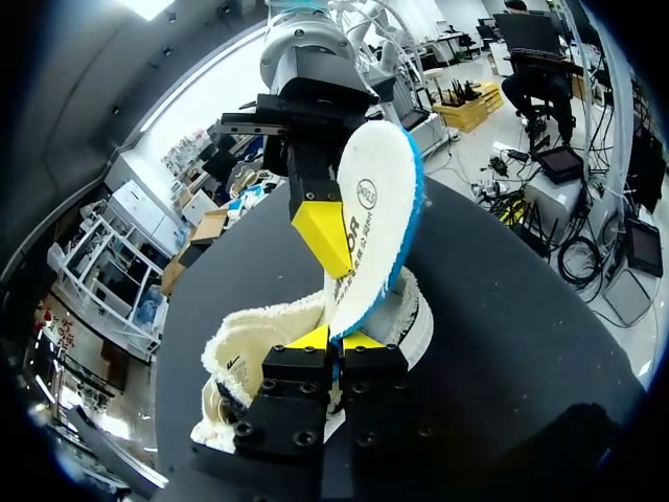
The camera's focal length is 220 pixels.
Is the spot at pixel (220, 152) or the spot at pixel (375, 198) the nearer one?
The spot at pixel (375, 198)
If you measured from the camera, how much farther would the spot at pixel (157, 325) be than the spot at pixel (239, 266)?
61.9 inches
Give me the depth of the spot at pixel (474, 105).
56.1 inches
What distance is there between the spot at pixel (474, 105) and the spot at pixel (345, 246)?
87.7 inches
How far is the spot at pixel (157, 325) away from the spot at pixel (375, 198)?
123.0 inches
Checking: how far is the spot at pixel (220, 152) from the spot at pixel (348, 291)?
133.2 inches
